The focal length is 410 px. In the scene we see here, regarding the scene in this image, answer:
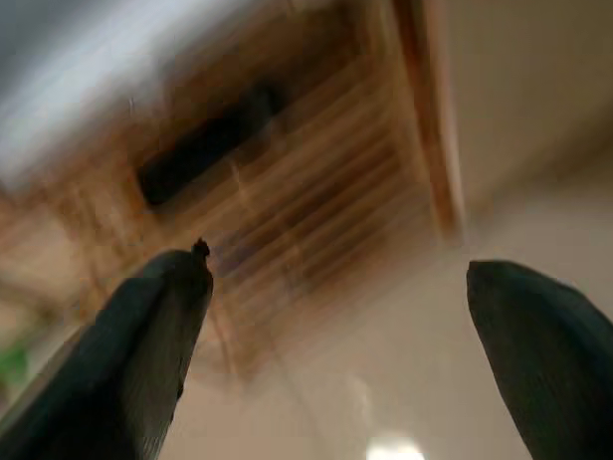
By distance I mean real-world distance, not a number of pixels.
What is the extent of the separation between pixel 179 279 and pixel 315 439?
867 mm

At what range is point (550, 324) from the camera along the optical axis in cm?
6.9

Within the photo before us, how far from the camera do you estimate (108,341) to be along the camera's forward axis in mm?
61

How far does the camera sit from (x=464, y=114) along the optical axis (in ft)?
1.804

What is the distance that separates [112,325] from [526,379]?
75 mm

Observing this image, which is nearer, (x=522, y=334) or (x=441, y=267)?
(x=522, y=334)

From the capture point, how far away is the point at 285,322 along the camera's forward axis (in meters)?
0.946

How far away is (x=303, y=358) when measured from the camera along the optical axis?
3.001 feet

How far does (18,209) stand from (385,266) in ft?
2.299

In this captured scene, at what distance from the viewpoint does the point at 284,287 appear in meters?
0.839

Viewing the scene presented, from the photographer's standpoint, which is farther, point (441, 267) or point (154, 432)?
point (441, 267)

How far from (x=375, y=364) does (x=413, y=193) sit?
0.364 metres

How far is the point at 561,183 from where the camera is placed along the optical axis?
2.876ft

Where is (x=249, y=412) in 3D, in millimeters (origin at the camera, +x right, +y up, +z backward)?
(-129, -412, -912)

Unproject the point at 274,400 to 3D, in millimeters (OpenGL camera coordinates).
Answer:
(-72, -380, -901)

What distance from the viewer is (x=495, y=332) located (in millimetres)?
89

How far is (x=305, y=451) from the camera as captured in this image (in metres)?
0.832

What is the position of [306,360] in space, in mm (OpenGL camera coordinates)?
(1, -293, -910)

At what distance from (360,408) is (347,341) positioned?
0.139 m

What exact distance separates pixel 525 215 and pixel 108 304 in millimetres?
975

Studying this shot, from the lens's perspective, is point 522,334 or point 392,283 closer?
point 522,334
